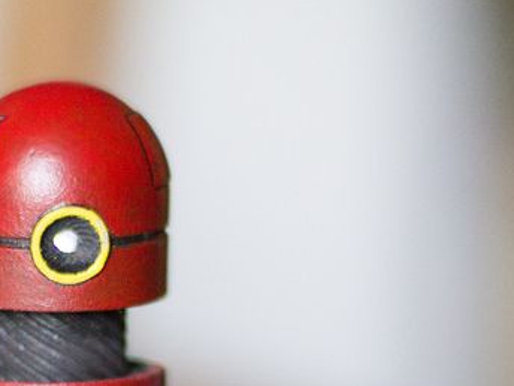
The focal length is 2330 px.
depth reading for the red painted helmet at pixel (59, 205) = 24.9 centimetres
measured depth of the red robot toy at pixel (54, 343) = 25.8 centimetres
